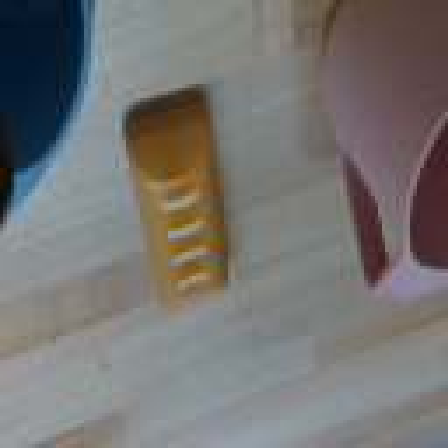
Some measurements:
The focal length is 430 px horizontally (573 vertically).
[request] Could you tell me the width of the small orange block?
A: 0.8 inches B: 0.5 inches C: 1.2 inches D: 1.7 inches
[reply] D
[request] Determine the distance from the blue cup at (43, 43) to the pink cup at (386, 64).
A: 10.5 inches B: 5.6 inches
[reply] B
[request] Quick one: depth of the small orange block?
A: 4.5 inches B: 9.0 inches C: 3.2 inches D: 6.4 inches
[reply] B
